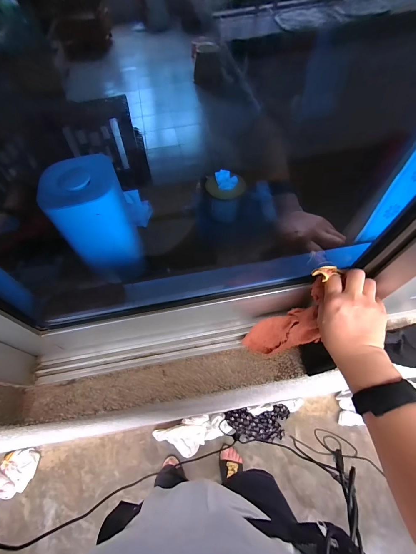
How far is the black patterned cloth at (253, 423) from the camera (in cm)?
114.1
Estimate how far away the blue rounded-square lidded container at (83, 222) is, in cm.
69.1
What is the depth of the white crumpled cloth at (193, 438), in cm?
112.7
